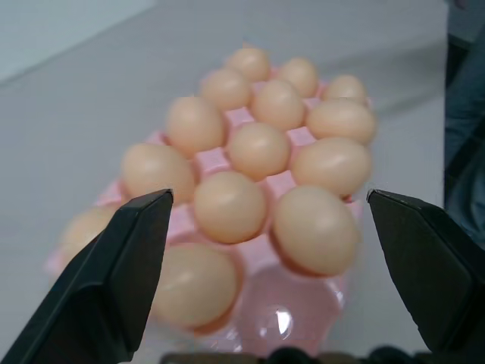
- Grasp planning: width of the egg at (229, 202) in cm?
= 3.9
